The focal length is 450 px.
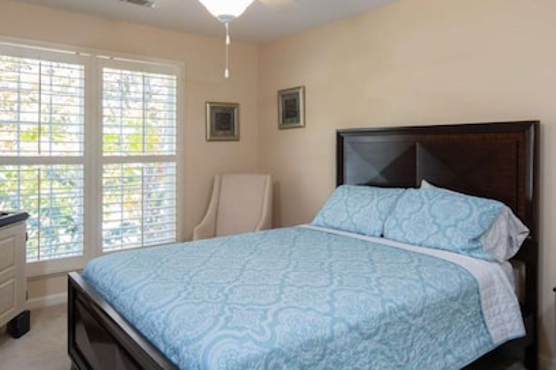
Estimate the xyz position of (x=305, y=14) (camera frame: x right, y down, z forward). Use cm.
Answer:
(23, -141, 387)

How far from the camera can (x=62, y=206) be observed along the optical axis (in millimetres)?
3801

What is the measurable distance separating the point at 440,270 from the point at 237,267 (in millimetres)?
1023

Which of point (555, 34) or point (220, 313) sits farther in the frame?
point (555, 34)

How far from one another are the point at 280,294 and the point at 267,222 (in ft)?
8.20

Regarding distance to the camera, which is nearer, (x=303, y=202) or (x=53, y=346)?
(x=53, y=346)

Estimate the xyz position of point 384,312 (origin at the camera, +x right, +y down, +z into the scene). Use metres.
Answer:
(0.43, 0.51, 1.77)

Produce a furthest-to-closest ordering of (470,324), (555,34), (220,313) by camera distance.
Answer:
(555,34), (470,324), (220,313)

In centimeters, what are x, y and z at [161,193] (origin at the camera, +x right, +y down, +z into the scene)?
(-112, 9, 434)

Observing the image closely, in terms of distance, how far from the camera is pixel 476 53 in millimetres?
3089

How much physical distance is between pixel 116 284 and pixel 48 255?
1.96 meters

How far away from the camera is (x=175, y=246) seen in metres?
2.76

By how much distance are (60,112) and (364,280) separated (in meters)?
2.96

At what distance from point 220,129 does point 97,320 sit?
293cm

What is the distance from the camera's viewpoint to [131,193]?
417 cm

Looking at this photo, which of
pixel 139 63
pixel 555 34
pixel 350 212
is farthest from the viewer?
pixel 139 63

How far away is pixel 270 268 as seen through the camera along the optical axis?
2228mm

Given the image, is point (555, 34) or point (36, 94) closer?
point (555, 34)

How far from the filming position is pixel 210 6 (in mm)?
2175

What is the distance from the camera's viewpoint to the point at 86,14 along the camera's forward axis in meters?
3.90

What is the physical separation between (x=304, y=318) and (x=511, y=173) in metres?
1.89

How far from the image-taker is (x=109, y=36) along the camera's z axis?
403 centimetres

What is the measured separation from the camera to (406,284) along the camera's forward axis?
2.00 meters
